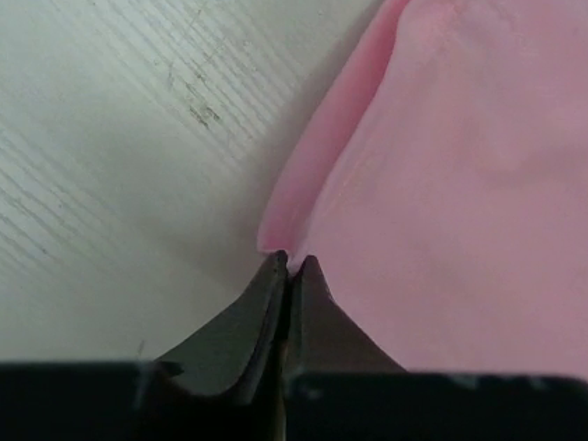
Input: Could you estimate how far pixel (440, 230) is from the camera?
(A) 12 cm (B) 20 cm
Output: B
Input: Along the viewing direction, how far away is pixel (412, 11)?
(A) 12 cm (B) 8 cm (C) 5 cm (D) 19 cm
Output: D
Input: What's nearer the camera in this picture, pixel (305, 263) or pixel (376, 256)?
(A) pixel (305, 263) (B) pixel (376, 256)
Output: A
